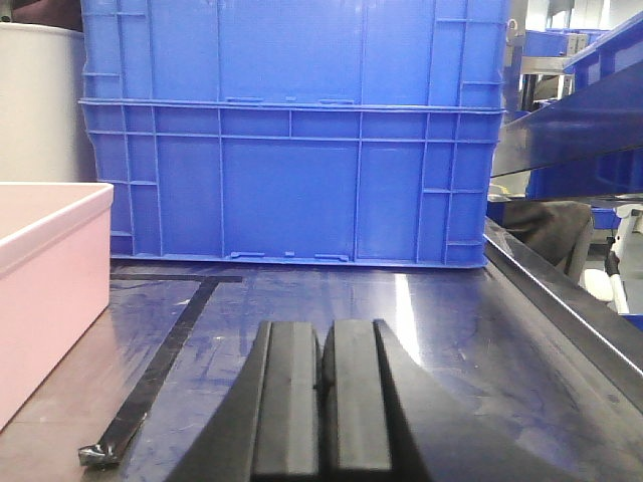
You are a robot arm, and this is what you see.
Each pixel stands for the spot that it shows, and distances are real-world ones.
distance from pixel x=491, y=281 to pixel x=525, y=370? Reply in plain English.
Just about 175mm.
Can you tell if pixel x=271, y=304 is more than 200mm away from the camera? Answer yes or no.
yes
Pixel x=15, y=184 and pixel x=298, y=87: how much farther off is the second one? Reply in plain English.
By about 79mm.
Pixel x=181, y=337 is how far from the camera? Reply in plain English.
The camera is 383mm from pixel x=181, y=337.
Going by depth from the camera, is pixel x=491, y=281 the nearer one relative to pixel x=525, y=370? Answer yes or no.
no
the depth at pixel x=471, y=157? Reply in plain English.
I'd estimate 514mm.
